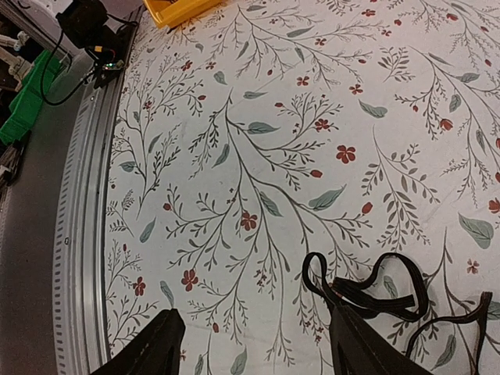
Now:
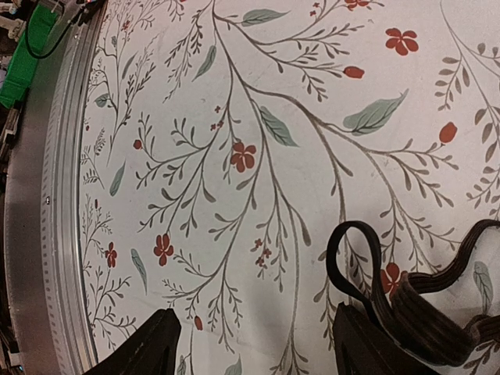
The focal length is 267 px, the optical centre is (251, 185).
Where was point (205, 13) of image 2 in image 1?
[219, 116]
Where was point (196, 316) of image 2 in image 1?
[214, 323]
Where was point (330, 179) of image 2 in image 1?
[301, 235]
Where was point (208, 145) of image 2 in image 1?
[225, 213]
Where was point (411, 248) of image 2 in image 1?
[346, 270]
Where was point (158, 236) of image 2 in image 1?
[186, 271]
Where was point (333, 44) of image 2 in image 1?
[306, 155]
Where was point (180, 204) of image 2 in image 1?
[204, 249]
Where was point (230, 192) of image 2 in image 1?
[240, 242]
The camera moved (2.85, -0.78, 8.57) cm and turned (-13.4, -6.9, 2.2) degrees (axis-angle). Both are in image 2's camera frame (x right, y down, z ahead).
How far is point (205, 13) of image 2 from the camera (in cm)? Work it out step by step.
In image 1: (219, 116)
Lens distortion: too large to triangulate
Depth by eye ≈ 16.6 cm
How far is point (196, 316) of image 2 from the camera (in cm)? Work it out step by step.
In image 1: (214, 323)
Lens distortion: too large to triangulate
Depth by eye ≈ 13.1 cm
